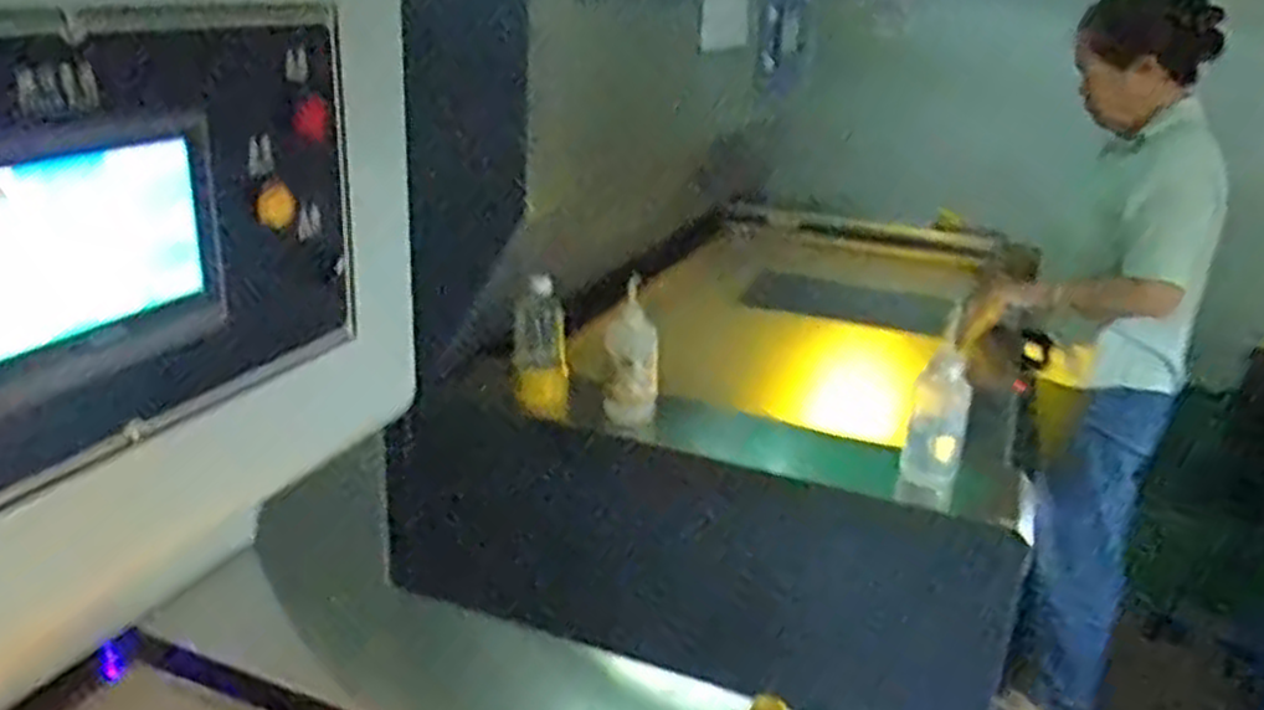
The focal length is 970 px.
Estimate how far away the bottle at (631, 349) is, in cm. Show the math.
Edge pixels: (634, 271), (634, 427)
Real size ~ 22.2 cm
Size in the image = 427 - 271 = 156 px
Distance = focal length * real size / size in the image = 970 * 22.2 / 156 = 138.0 cm
